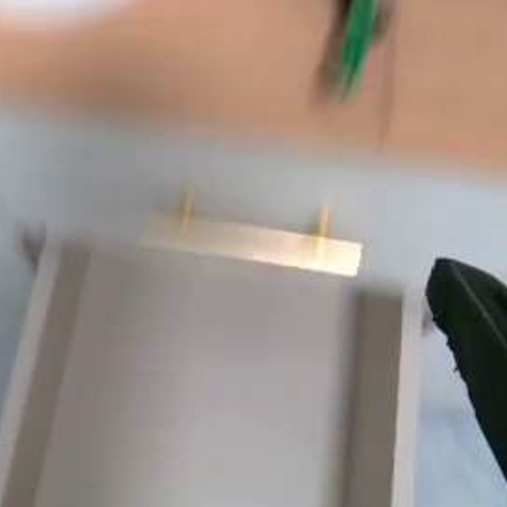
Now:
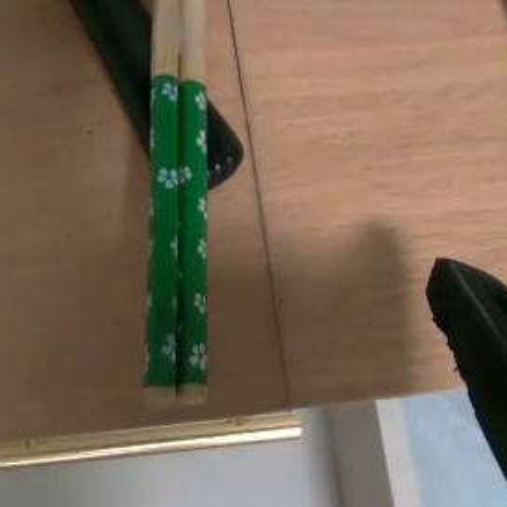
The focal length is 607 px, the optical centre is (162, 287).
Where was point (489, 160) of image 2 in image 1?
out of view
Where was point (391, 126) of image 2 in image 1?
[463, 30]
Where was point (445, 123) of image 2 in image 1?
[493, 36]
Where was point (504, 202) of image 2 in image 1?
out of view
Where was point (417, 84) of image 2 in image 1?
[483, 13]
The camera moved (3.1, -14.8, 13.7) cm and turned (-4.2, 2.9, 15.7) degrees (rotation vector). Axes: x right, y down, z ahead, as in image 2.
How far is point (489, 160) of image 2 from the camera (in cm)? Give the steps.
Same point in image 1: out of view, so can't triangulate
Depth by eye: about 17.6 cm
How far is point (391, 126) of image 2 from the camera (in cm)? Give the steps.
Same point in image 1: (463, 30)
Lens distortion: small
Without the rotation = (463, 30) rotated by (4.2, -2.9, -15.7) degrees = (349, -88)
Disparity in y = -88 - 126 = -214 px
Pixels from centre = -88 - 287 = -375 px
Depth = (focal length * move down - pixels from centre * move ahead) / disparity = (607 * (-14.8) - (-375) * 13.7) / (-214) = (-8983.6 - (-5137.5)) / (-214) = -3846.1 / (-214) = 18.0 cm
